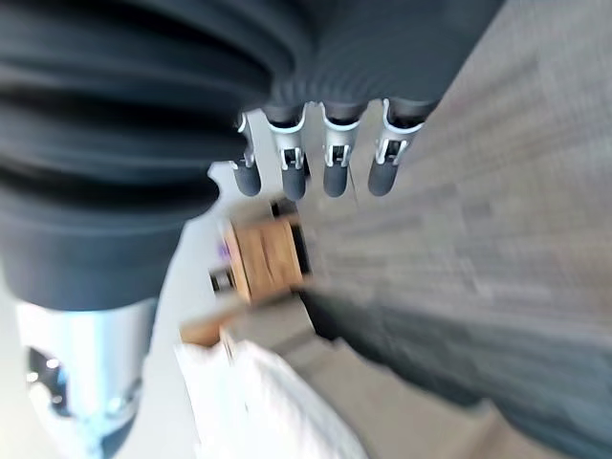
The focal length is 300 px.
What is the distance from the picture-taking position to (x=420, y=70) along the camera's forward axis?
0.072 metres

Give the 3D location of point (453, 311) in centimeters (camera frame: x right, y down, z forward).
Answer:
(46.7, 19.0, 86.2)

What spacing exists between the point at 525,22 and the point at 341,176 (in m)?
0.666

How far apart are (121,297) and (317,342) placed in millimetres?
1051

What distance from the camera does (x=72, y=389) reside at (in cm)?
9.1

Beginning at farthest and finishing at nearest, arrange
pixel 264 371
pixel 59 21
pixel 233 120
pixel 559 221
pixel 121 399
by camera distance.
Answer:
1. pixel 264 371
2. pixel 559 221
3. pixel 121 399
4. pixel 233 120
5. pixel 59 21

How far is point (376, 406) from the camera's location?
0.673 metres

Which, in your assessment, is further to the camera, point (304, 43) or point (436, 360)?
point (436, 360)

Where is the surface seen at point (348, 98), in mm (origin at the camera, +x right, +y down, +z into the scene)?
(14, -37, 75)

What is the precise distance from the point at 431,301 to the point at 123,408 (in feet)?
3.184

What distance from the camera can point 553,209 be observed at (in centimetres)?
58.2

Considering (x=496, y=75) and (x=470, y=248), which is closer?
(x=496, y=75)

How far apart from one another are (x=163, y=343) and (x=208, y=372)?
0.375 meters

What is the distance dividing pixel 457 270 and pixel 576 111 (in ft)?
1.419

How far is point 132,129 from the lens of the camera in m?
0.051

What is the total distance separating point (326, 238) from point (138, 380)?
4.472 ft

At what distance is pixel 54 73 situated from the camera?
0.144 feet

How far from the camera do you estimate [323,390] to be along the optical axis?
2.582 feet

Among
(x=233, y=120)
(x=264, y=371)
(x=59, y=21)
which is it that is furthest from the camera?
(x=264, y=371)

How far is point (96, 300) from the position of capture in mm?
74

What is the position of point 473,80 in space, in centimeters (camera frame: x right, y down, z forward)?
(40.1, -36.0, 65.8)

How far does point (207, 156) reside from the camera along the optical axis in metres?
0.064

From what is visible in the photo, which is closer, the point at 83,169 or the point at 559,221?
the point at 83,169
